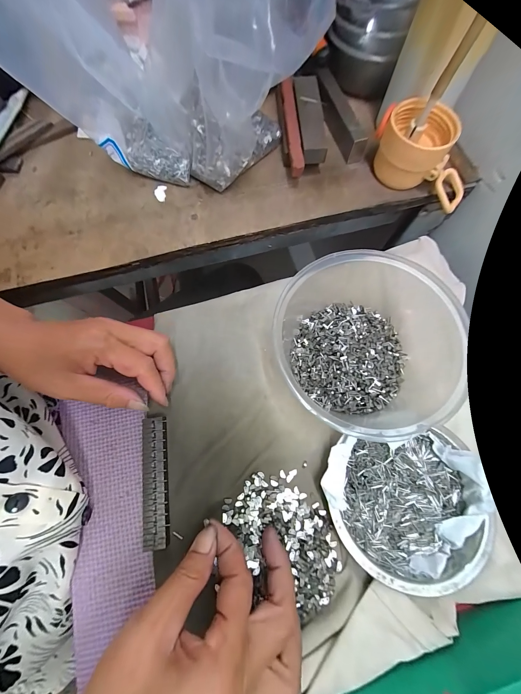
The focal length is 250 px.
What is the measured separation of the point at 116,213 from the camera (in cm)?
26.6

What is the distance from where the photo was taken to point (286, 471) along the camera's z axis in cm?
21.8

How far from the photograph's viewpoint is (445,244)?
322 millimetres

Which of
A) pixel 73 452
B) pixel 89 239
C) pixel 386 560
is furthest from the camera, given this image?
pixel 89 239

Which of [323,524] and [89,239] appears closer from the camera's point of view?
[323,524]

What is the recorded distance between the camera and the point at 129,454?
226mm

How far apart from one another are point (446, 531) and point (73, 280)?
397mm

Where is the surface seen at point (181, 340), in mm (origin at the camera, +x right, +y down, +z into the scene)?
(-79, -6, 253)

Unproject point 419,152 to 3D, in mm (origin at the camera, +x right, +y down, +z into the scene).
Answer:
(143, -174, 228)

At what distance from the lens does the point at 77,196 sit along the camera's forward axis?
10.64 inches

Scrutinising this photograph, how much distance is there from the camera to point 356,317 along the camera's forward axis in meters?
0.239

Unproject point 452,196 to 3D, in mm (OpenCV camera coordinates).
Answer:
(208, -164, 276)

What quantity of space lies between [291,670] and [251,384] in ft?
0.591

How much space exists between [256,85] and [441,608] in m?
0.410

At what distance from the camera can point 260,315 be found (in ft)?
0.871

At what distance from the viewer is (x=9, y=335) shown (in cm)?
18.4

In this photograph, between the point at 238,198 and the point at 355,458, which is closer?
the point at 355,458

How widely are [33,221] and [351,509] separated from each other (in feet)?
1.337

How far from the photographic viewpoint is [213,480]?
214mm

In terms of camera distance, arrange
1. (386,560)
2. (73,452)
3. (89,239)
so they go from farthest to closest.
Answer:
1. (89,239)
2. (73,452)
3. (386,560)

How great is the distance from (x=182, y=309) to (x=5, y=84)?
0.336m

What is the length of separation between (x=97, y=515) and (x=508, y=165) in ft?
1.616

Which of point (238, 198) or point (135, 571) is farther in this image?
point (238, 198)
